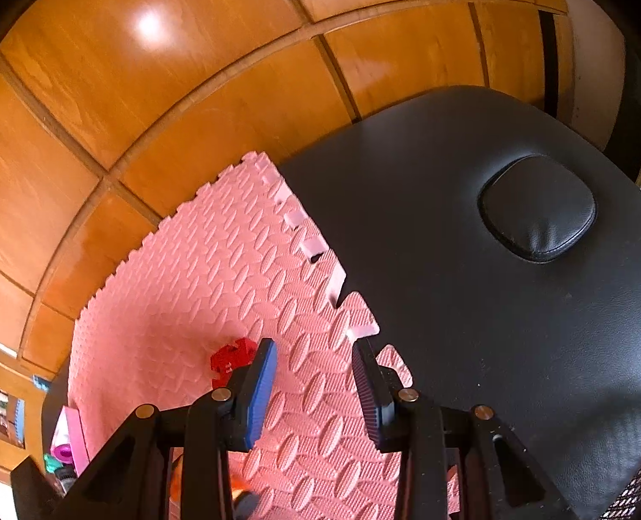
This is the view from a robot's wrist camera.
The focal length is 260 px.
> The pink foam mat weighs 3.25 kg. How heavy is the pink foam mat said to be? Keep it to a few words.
3.25 kg
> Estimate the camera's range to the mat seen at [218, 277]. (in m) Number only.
0.25
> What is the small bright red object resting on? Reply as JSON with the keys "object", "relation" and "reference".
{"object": "small red object", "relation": "on", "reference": "pink textured foam mat"}
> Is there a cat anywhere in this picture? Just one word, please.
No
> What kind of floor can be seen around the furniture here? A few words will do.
Shiny orange-brown tiles
